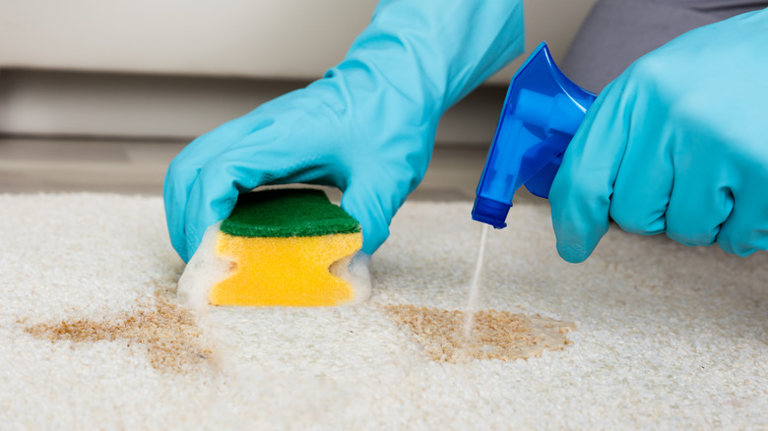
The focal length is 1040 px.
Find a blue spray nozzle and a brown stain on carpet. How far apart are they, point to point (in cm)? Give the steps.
Blue spray nozzle: pixel (529, 135), depth ≈ 46.0 cm
Brown stain on carpet: pixel (143, 330), depth ≈ 44.4 cm
Difference in the image plane ≈ 18.6 cm
Depth difference = 46.0 - 44.4 = 1.6 cm
Distance = sqrt(difference in the image plane^2 + depth difference^2) = sqrt(18.6^2 + 1.6^2) = 18.7 cm
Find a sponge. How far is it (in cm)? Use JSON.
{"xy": [288, 252], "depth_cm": 46.9}
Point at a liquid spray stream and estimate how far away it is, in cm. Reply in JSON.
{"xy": [475, 287], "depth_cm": 51.8}
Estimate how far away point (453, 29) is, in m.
0.570
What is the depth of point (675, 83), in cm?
43.4
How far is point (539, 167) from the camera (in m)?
0.468
